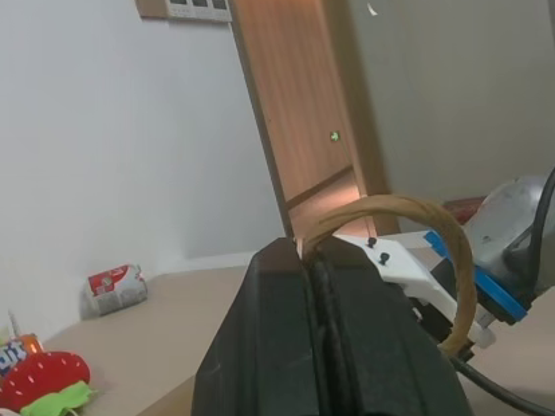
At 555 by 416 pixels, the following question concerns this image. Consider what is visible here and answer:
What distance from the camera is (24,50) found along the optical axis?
822 mm

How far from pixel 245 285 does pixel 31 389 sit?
50.9cm

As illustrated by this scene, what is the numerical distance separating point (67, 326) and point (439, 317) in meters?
0.67

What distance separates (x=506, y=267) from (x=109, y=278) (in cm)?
65.6

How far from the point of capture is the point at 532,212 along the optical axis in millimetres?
306

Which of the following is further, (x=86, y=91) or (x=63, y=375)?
(x=86, y=91)

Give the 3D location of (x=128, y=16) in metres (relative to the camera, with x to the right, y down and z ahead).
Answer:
(-0.287, -0.366, 1.007)

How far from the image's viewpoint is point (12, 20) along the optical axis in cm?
81.6

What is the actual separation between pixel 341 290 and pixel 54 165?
843 mm

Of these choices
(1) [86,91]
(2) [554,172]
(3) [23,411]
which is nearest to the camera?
(2) [554,172]

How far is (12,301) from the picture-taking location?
0.74 metres

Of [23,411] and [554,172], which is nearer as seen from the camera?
[554,172]

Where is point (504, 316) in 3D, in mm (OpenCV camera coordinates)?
(131, 62, 306)

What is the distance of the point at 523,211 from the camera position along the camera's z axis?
313 mm

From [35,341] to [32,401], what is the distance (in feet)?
0.51

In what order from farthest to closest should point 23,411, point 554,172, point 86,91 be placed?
point 86,91, point 23,411, point 554,172

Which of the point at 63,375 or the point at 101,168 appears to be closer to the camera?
the point at 63,375

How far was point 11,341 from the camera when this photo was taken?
619 millimetres

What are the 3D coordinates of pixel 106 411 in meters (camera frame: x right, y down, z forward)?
(-0.167, 0.198, 0.498)

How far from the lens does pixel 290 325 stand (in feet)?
0.22

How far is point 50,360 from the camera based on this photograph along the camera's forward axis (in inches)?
20.92

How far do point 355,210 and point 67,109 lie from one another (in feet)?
2.84

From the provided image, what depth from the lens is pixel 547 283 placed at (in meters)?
0.30
